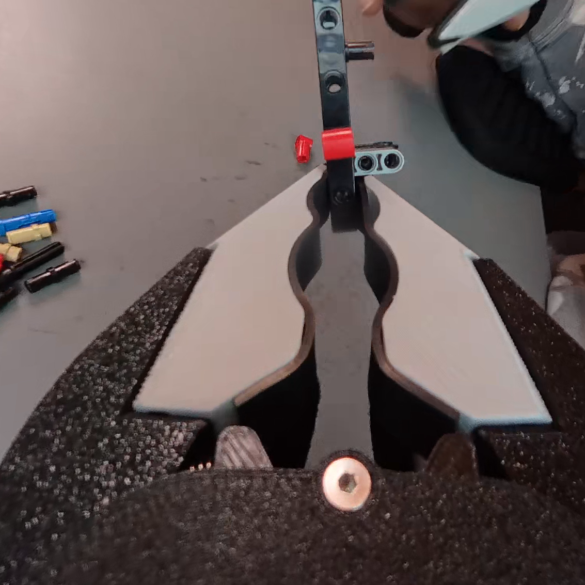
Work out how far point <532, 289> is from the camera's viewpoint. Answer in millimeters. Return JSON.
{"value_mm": 274}

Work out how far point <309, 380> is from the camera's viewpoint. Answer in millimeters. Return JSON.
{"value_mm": 82}

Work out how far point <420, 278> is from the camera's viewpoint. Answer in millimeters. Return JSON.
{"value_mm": 87}

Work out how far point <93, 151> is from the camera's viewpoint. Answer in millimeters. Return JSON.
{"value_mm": 176}

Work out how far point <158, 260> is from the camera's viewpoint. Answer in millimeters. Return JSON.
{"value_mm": 174}

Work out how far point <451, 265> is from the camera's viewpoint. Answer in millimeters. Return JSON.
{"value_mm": 89}

